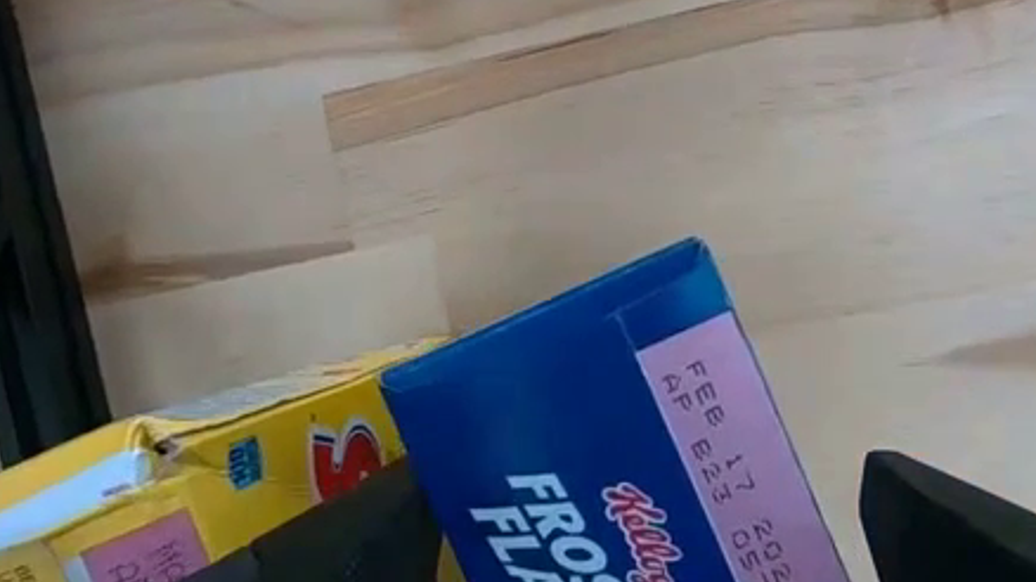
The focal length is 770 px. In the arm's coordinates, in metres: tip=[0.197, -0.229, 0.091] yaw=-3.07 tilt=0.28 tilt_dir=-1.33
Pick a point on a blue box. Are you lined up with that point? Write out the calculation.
Blue box: at (651, 514)
Going straight down, the gripper lands at: (664, 487)
Gap right in the image ≈ -0.002 m
Gap up in the image ≈ 0.000 m
Image right, in the arm's axes = (cos(yaw), sin(yaw)) = (cos(-3.07), sin(-3.07)) = (-0.997, -0.072)
Image up, in the arm's axes = (-sin(yaw), cos(yaw)) = (0.072, -0.997)
Move = gap right × image right + gap up × image up = -0.002 × (-0.997, -0.072) + 0.000 × (0.072, -0.997) = (0.002, 0.000) m
Target = tip + move = (0.197, -0.229) + (0.002, 0.000) = (0.199, -0.229) m
Length of the move = √(0.002² + 0.000²) = 0.002 m
Lined up (within 0.02 m)? 0.002 < 0.02, so yes
